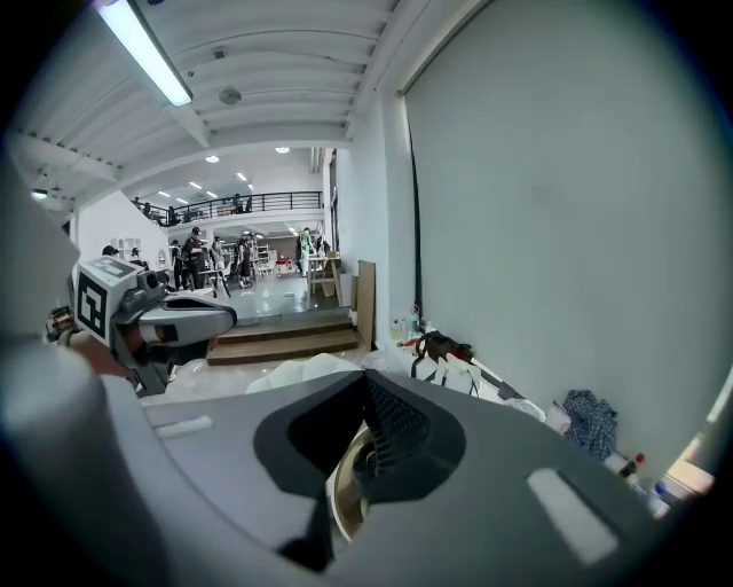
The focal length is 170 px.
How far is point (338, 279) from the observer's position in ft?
8.440

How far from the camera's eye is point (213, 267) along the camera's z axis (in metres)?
3.100

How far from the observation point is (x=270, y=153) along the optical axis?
3.614 meters

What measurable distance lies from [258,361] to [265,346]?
20.2 centimetres

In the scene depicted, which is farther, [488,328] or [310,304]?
[310,304]

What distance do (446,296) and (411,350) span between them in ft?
1.521

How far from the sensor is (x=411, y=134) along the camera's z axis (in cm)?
115.2

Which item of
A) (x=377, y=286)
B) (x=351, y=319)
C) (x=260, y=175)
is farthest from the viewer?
(x=260, y=175)

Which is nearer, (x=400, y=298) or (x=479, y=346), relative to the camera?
(x=479, y=346)

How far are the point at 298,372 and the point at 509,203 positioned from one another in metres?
1.473

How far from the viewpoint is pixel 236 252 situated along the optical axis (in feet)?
12.465

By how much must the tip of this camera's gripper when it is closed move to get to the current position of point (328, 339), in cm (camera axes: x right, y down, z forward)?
(-45.1, 55.8, 190.7)

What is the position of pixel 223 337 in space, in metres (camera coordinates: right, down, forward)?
(-1.840, 0.629, 1.837)

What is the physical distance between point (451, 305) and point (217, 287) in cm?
449.4

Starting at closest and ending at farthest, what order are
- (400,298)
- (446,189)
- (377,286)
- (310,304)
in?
1. (446,189)
2. (400,298)
3. (377,286)
4. (310,304)

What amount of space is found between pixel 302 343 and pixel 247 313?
4.127 ft

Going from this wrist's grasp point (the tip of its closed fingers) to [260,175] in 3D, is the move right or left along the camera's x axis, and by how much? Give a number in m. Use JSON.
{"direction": "left", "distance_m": 2.778}

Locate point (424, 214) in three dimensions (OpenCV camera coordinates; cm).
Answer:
(44.2, -56.5, 123.2)

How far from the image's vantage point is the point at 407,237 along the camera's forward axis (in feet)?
4.400

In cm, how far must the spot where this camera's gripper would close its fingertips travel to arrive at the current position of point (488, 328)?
96.0

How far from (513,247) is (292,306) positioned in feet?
9.277

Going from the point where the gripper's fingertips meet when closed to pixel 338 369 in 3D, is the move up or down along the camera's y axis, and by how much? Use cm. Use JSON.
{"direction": "down", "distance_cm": 43.0}

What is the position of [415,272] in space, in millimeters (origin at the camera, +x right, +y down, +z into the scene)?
(408, -140, 1416)

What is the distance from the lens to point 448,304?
109.9 centimetres

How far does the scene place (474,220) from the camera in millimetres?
807

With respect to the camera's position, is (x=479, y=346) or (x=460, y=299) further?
(x=460, y=299)

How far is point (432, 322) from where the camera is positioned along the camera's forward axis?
1286 millimetres
